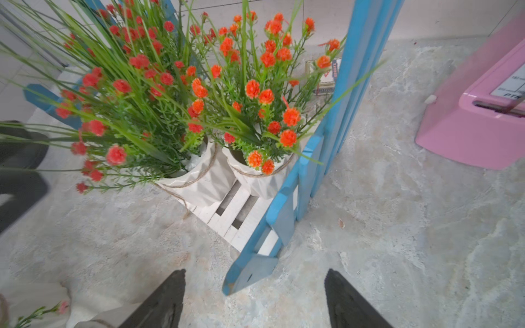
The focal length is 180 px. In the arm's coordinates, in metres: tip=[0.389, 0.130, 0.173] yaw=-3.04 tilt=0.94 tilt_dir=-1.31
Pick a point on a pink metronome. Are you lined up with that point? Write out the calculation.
Pink metronome: pixel (473, 124)
Spot straight below the gripper: (282, 271)
Gap right in the image: about 0.219 m
Gap up in the image: about 0.135 m
Image right, in the arm's axes = (cos(yaw), sin(yaw)) = (cos(-3.04), sin(-3.04)) = (-0.995, -0.101)
Image up, in the arm's axes = (-sin(yaw), cos(yaw)) = (0.101, -0.995)
Move = gap right * image right + gap up * image up = 0.219 * (-0.995, -0.101) + 0.135 * (0.101, -0.995) = (-0.204, -0.156) m
New position = tip + move = (0.389, 0.130) + (-0.204, -0.156) = (0.185, -0.026) m
Length of the move = sqrt((-0.204)^2 + (-0.156)^2) = 0.257 m
Lined up (within 0.02 m)? 0.257 >= 0.02, so no
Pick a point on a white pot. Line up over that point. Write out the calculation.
White pot: pixel (203, 188)
Spot straight below the gripper: (282, 271)
Gap right in the image: about -0.088 m
Gap up in the image: about 0.086 m
Image right, in the arm's axes = (cos(yaw), sin(yaw)) = (cos(-3.04), sin(-3.04)) = (-0.995, -0.101)
Image up, in the arm's axes = (-sin(yaw), cos(yaw)) = (0.101, -0.995)
Move = gap right * image right + gap up * image up = -0.088 * (-0.995, -0.101) + 0.086 * (0.101, -0.995) = (0.096, -0.077) m
New position = tip + move = (0.389, 0.130) + (0.096, -0.077) = (0.485, 0.053) m
Length of the move = sqrt(0.096^2 + (-0.077)^2) = 0.123 m
Lined up before the move (within 0.02 m)? 0.123 >= 0.02, so no
